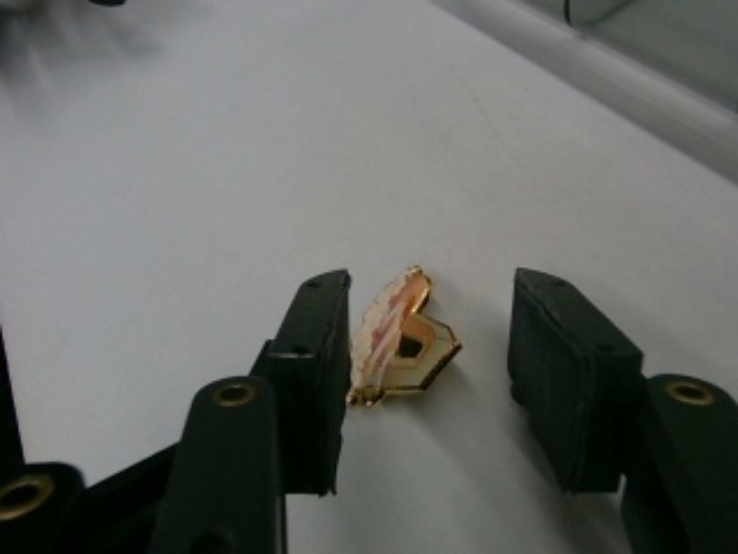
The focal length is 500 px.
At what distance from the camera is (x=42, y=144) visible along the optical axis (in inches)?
8.56

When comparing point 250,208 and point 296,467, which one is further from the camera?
point 250,208

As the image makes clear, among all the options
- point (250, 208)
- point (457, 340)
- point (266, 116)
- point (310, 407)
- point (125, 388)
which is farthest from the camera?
point (266, 116)

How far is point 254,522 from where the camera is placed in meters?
0.049

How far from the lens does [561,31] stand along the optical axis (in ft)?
0.539

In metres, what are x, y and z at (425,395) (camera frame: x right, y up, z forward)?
(0.013, -0.028, 0.116)

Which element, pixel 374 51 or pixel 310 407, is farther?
pixel 374 51

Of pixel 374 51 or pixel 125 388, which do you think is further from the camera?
pixel 374 51

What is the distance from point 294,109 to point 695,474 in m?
0.166

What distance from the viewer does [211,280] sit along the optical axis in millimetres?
152

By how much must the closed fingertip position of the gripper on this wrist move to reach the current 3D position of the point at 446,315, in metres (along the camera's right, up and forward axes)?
(0.006, -0.003, 0.013)

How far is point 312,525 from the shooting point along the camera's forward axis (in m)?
0.109

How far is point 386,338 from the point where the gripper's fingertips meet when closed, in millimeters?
14

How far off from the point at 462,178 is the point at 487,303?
41 millimetres

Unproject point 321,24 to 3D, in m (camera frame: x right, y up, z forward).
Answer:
(-0.019, 0.104, 0.206)

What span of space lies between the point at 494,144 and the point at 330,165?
0.170ft

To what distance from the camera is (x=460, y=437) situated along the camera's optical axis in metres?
0.109

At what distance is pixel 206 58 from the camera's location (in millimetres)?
216

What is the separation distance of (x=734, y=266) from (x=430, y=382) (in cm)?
7.5

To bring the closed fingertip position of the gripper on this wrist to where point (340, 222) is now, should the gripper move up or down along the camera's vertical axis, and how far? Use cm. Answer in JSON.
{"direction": "up", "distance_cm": 2.3}

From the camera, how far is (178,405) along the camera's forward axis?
13.3 cm

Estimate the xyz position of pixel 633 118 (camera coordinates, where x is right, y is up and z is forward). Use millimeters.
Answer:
(75, 45, 139)

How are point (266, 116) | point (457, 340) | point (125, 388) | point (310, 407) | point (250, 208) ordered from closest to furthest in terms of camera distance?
point (310, 407) → point (457, 340) → point (125, 388) → point (250, 208) → point (266, 116)

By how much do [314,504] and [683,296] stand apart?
0.095 metres

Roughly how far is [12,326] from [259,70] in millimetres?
127

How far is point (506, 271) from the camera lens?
12.6cm

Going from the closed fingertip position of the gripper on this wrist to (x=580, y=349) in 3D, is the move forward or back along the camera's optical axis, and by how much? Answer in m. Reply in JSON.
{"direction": "back", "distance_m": 0.044}
